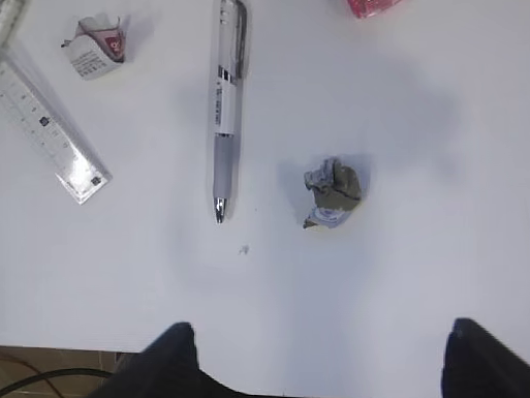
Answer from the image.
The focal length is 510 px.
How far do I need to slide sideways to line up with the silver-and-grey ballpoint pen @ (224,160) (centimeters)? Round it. 5 left
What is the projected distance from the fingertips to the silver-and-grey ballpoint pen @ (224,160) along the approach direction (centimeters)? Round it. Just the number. 21
